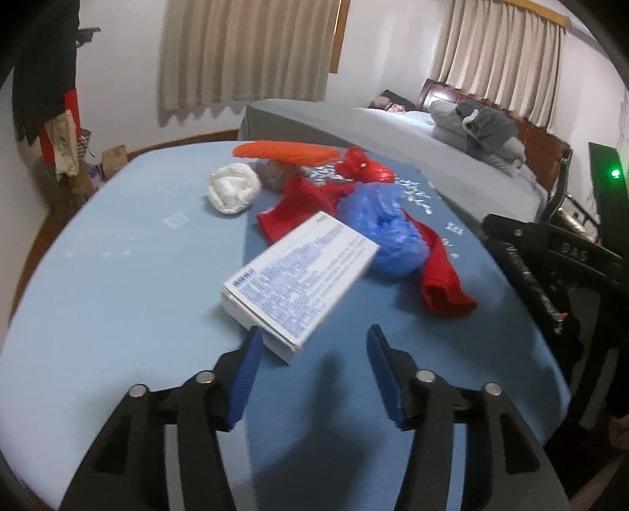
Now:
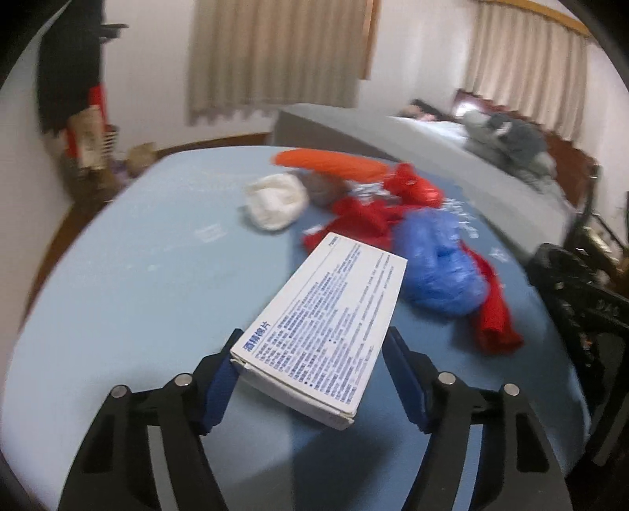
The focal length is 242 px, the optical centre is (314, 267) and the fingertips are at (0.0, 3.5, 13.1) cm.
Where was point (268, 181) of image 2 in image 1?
[225, 170]
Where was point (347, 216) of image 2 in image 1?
[295, 195]
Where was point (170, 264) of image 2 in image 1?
[141, 249]
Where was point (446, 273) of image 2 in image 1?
[385, 234]
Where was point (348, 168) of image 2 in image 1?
[299, 154]
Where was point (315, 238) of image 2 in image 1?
[266, 217]
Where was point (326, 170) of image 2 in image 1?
[280, 157]
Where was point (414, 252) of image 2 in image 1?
[355, 218]
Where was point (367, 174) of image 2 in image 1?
[316, 158]
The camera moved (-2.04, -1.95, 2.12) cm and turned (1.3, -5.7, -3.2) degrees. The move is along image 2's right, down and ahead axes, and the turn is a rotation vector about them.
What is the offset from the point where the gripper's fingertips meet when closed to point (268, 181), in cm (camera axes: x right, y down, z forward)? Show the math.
In image 1: (225, 170)
Lens distortion: too large to triangulate
Depth ≈ 21.5 cm
Right of the camera ≈ -4.3 cm
Down from the camera ≈ -8.2 cm
From the fingertips = (right, down, depth) - fingertips = (-4.3, -8.2, 21.5) - (0.0, 3.5, 13.1) = (-4.3, -11.7, 8.4) cm
Is that point where the fingertips would close? no
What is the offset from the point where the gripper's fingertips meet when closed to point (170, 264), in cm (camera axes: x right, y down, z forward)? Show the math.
In image 1: (141, 249)
Lens distortion: too large to triangulate
Depth ≈ 17.9 cm
Right of the camera ≈ -12.2 cm
Down from the camera ≈ -0.3 cm
From the fingertips = (right, down, depth) - fingertips = (-12.2, -0.3, 17.9) - (0.0, 3.5, 13.1) = (-12.2, -3.8, 4.8) cm
Is that point where the fingertips would close? no
